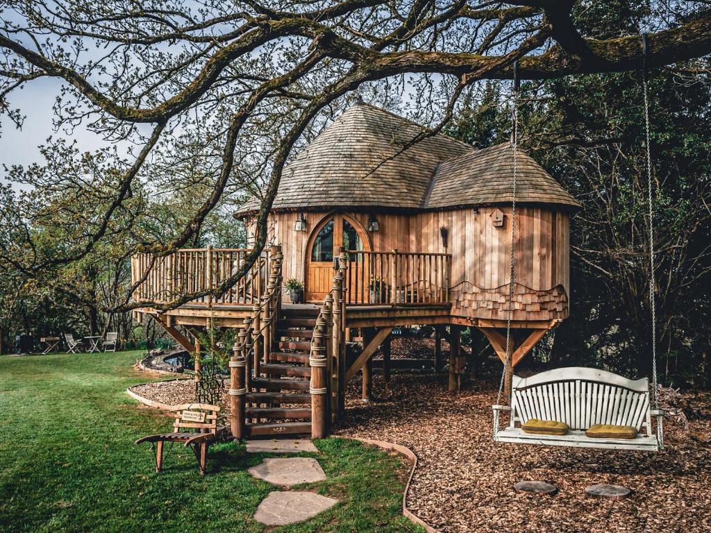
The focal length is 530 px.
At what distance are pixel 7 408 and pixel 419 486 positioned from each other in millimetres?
9158

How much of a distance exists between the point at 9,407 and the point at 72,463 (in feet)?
15.7

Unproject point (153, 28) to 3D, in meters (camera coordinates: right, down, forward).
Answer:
(-2.66, -3.13, 6.96)

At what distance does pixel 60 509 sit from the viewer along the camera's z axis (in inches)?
233

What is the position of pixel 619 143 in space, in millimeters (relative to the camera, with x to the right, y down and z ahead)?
(6362, -2976, 12781)

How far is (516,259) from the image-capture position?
35.1 ft

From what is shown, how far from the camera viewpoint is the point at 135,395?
41.2ft

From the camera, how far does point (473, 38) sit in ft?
30.4

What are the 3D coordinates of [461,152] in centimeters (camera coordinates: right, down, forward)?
(322, -347, 1609)

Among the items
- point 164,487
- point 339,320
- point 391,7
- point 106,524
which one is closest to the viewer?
point 106,524

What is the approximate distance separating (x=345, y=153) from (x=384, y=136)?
4.95ft

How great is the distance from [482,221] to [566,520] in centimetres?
693

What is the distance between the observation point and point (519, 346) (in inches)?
472

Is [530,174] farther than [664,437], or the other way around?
[530,174]

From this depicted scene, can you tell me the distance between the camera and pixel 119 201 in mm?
5832

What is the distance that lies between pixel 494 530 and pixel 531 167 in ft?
27.1

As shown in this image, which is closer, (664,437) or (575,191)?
(664,437)

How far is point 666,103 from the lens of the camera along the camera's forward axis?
12258 millimetres

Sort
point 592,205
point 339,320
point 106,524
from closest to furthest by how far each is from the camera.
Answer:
point 106,524 → point 339,320 → point 592,205

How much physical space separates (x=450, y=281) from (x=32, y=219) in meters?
7.98

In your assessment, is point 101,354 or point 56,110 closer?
point 56,110

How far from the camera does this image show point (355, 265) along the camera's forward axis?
10898 mm

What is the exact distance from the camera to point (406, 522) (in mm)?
5453
